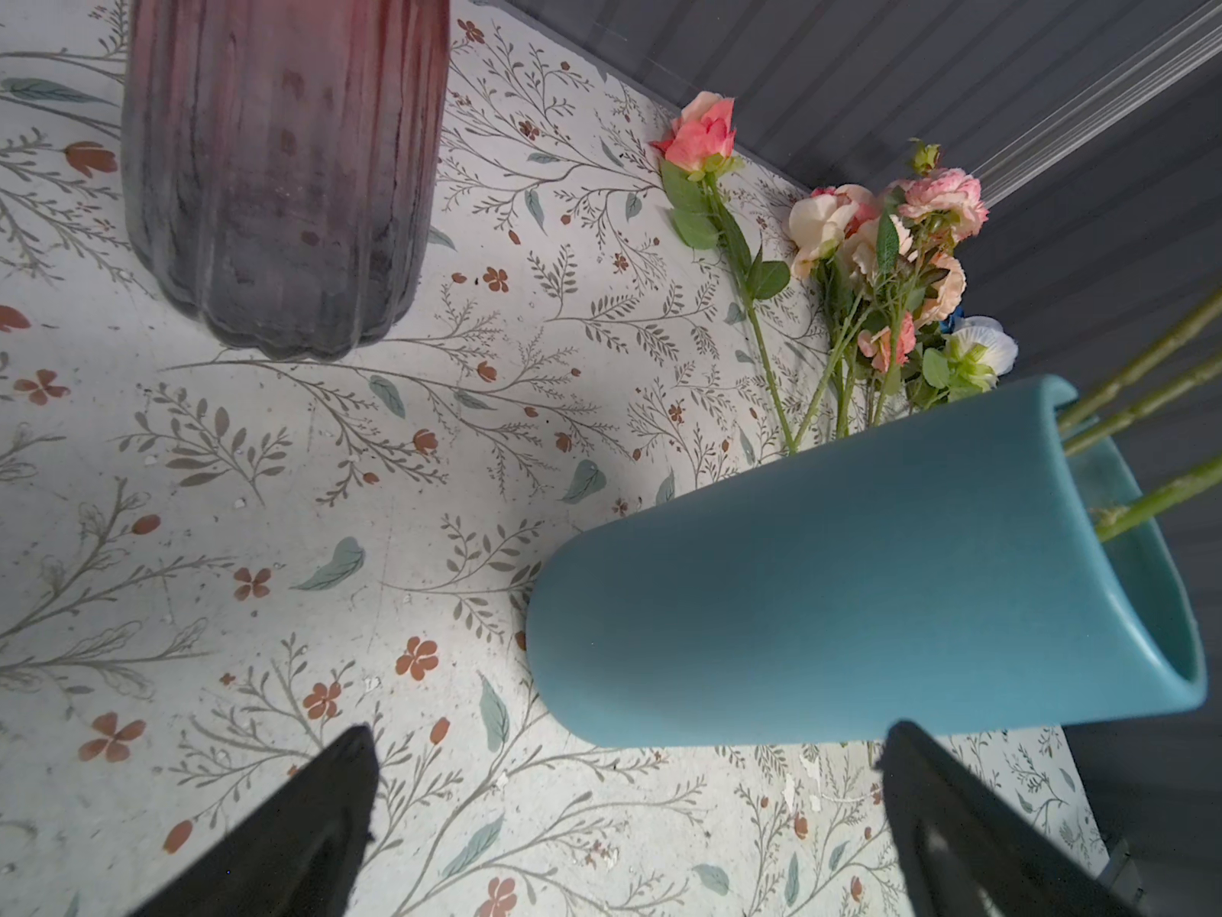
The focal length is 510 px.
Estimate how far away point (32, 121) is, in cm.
20.0
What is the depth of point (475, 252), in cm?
30.2
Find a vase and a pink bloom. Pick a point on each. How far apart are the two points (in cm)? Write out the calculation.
Vase: pixel (890, 578), depth ≈ 11.4 cm
Pink bloom: pixel (702, 135), depth ≈ 42.6 cm
Gap across the image ≈ 27.5 cm
Depth gap = 42.6 − 11.4 = 31.2 cm
Distance = √(gap across the image² + depth gap²) = √(27.5² + 31.2²) = 41.6 cm
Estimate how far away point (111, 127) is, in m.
0.215
